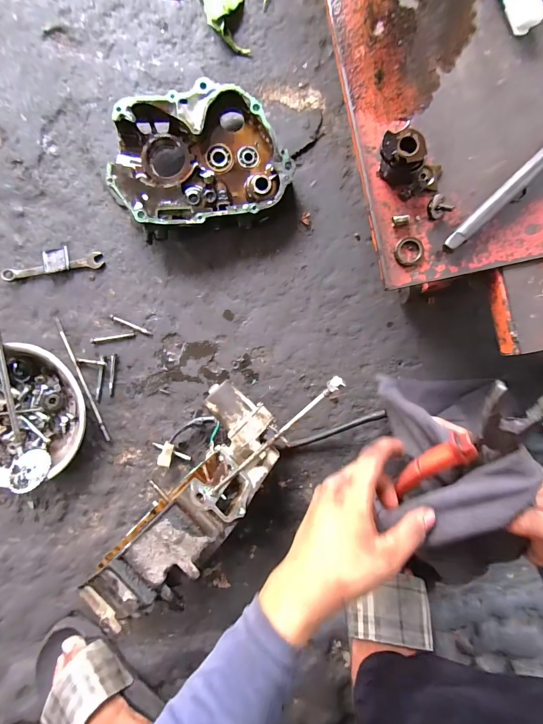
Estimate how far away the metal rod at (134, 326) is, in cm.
50.6
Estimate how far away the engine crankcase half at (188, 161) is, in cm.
46.9
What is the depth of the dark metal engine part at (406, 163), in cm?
30.3
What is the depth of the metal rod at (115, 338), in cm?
50.9
